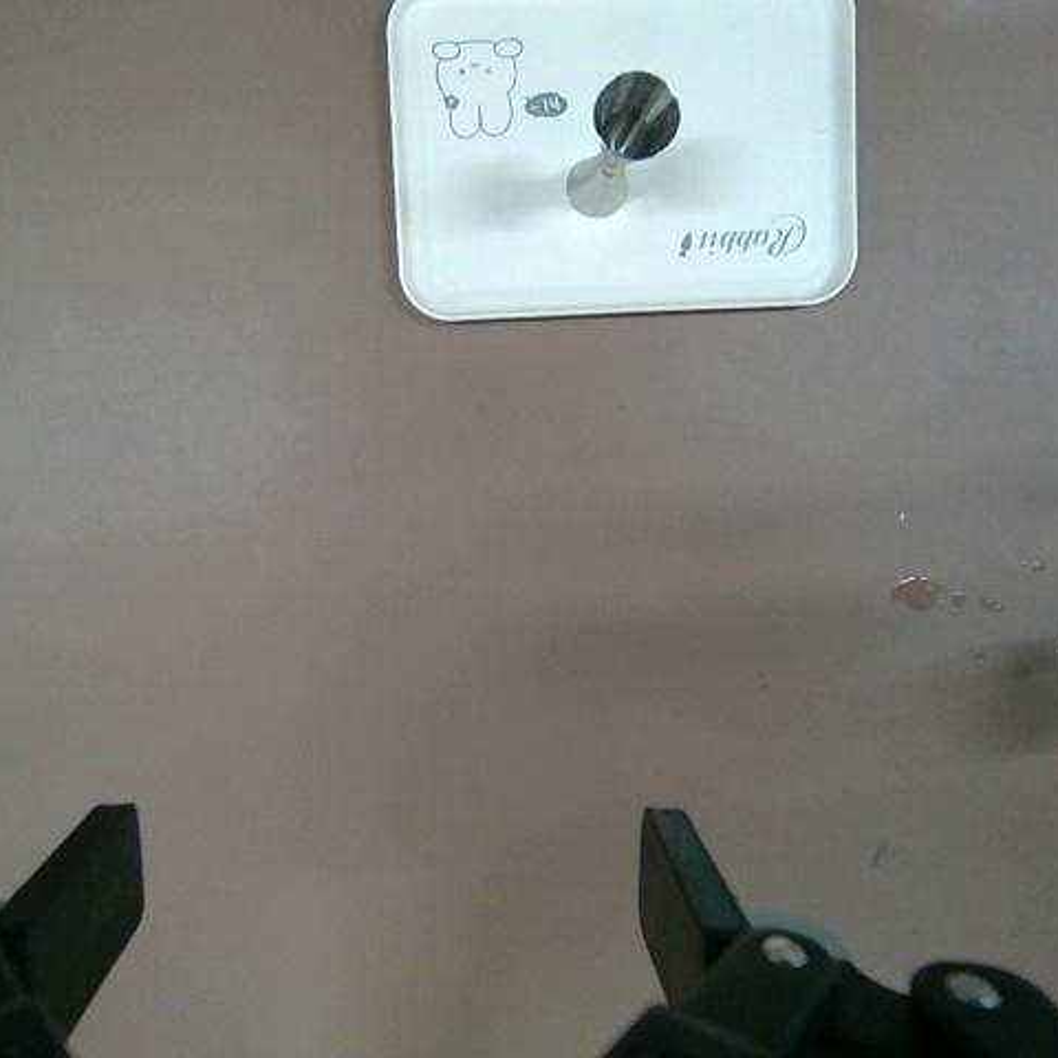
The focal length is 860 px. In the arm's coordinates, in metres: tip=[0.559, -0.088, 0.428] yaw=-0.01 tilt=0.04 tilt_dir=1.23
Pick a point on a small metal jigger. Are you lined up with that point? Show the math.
Small metal jigger: at (635, 111)
Going straight down, the gripper lands at: (422, 595)
Error right in the image ≈ 0.122 m
Error up in the image ≈ 0.274 m
Image right, in the arm's axes = (cos(yaw), sin(yaw)) = (cos(-0.01), sin(-0.01)) = (1.000, -0.010)
Image up, in the arm's axes = (-sin(yaw), cos(yaw)) = (0.010, 1.000)
Move = error right · image right + error up · image up = 0.122 · (1.000, -0.010) + 0.274 · (0.010, 1.000) = (0.125, 0.273) m
Goal = tip + move = (0.559, -0.088) + (0.125, 0.273) = (0.684, 0.185) m
Length of the move = √(0.125² + 0.273²) = 0.300 m
Lined up (within 0.02 m)? 0.300 ≥ 0.02, so no
